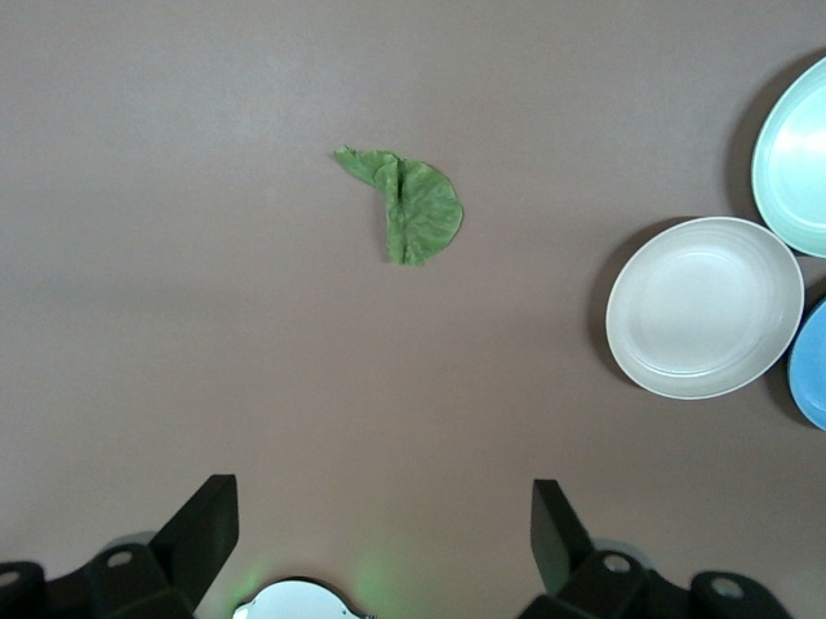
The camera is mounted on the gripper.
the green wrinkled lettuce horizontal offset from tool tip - right by 1.5 centimetres
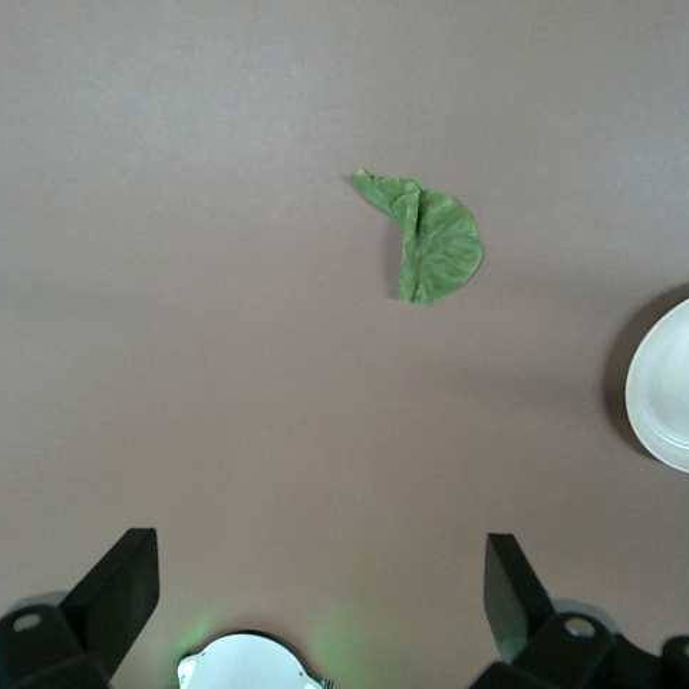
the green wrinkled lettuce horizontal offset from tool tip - right by 9.0 centimetres
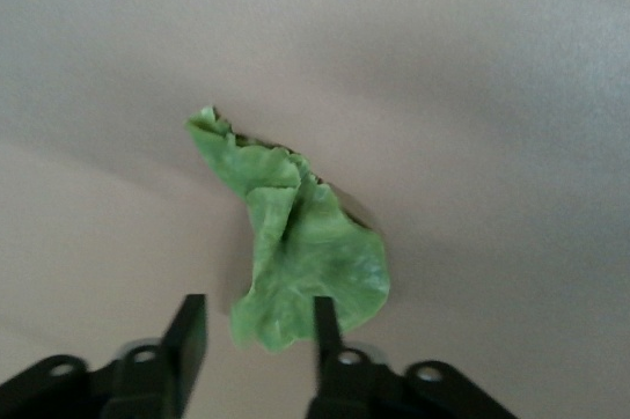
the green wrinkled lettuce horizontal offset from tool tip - right by 2.4 centimetres
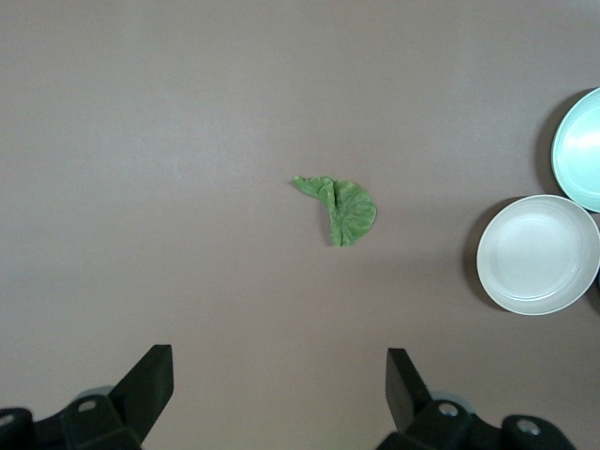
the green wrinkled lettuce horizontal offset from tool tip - right by 9.1 centimetres
